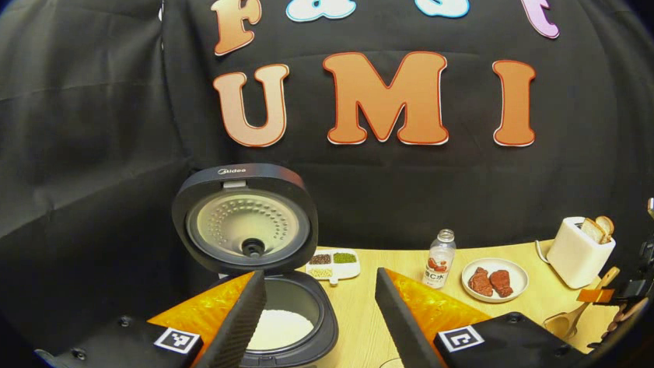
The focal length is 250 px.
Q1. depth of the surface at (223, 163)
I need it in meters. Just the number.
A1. 0.976

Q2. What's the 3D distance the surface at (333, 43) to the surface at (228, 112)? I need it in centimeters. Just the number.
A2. 47.6

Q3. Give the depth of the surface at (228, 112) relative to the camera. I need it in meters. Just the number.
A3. 0.839

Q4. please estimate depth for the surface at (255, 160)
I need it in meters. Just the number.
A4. 0.873

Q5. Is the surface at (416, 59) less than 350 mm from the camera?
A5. no

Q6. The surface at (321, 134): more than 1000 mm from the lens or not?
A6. no

